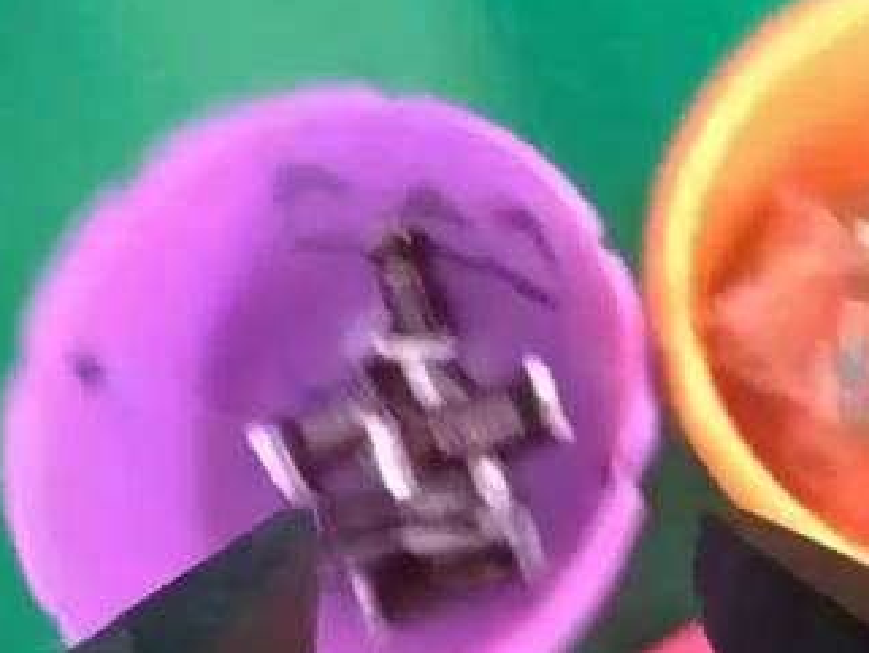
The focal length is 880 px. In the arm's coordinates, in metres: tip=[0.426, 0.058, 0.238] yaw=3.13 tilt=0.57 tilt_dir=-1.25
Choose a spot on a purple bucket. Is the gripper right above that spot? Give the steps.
Purple bucket: at (204, 299)
Where the gripper would land: (573, 548)
Gap right in the picture ~ -0.123 m
Gap up in the picture ~ 0.082 m
Picture right, in the arm's axes = (cos(yaw), sin(yaw)) = (cos(3.13), sin(3.13)) = (-1.000, 0.012)
Picture up, in the arm's axes = (-sin(yaw), cos(yaw)) = (-0.012, -1.000)
Move = gap right * picture right + gap up * picture up = -0.123 * (-1.000, 0.012) + 0.082 * (-0.012, -1.000) = (0.122, -0.083) m
Goal = tip + move = (0.426, 0.058) + (0.122, -0.083) = (0.548, -0.025) m
Length of the move = sqrt(0.122**2 + (-0.083)**2) = 0.148 m
Lined up (within 0.02 m)? 0.148 >= 0.02, so no
